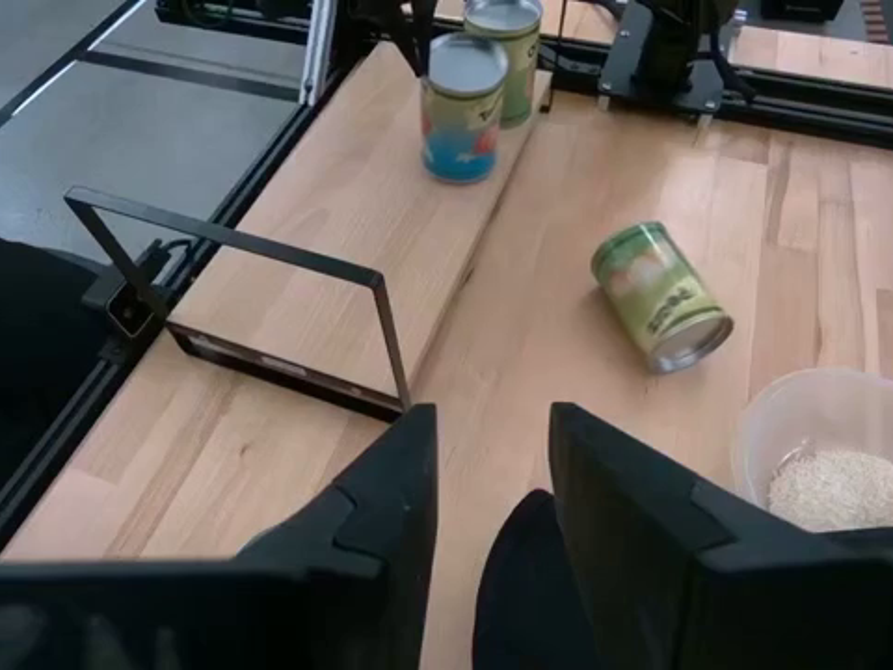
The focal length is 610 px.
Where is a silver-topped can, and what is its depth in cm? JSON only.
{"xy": [467, 56], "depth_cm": 46.5}
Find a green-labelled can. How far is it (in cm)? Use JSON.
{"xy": [674, 317], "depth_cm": 42.2}
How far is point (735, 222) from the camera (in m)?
0.56
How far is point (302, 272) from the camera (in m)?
0.48
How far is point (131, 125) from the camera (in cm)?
194.8
